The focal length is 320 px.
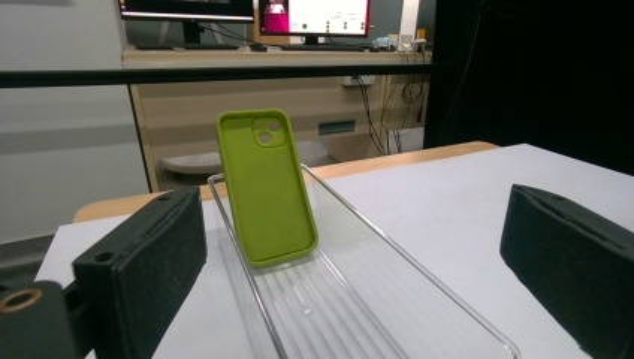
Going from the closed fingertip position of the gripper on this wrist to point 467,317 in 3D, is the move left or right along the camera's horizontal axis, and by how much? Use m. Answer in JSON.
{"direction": "right", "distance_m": 0.066}

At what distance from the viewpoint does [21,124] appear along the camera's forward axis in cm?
112.0

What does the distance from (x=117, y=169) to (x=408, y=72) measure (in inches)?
50.08

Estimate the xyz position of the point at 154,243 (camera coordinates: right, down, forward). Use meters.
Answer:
(-0.034, 0.014, 0.068)

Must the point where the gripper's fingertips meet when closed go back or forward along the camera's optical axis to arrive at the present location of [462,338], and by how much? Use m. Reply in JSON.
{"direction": "forward", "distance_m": 0.059}

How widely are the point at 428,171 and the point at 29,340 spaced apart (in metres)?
0.538

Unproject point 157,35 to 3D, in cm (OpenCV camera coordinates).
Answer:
(-92.9, -83.8, 187.7)

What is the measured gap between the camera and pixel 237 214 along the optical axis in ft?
0.989

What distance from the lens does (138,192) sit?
4.535 feet

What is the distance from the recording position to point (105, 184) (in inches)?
51.60

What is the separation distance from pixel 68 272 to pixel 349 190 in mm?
326

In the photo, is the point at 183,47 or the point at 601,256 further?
the point at 183,47

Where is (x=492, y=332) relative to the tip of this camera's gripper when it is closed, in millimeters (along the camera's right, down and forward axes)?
(72, 66, 39)

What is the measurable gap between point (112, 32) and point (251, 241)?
120.5 centimetres

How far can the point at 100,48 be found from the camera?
3.722 feet

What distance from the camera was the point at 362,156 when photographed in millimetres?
2015

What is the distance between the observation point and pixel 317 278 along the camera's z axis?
0.289 m

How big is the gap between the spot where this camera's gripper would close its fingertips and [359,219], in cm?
14.2

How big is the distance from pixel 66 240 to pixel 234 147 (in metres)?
0.202

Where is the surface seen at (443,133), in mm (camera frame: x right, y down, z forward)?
(628, -222, 1604)

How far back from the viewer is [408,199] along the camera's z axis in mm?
438

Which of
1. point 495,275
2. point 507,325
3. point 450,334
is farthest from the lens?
point 495,275

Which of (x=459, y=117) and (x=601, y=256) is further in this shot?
(x=459, y=117)

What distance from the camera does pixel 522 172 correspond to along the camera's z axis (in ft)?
1.758

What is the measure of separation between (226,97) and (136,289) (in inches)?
57.69

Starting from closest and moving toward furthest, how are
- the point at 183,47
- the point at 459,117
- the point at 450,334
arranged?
the point at 450,334 → the point at 183,47 → the point at 459,117

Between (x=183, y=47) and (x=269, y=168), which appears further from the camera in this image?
(x=183, y=47)
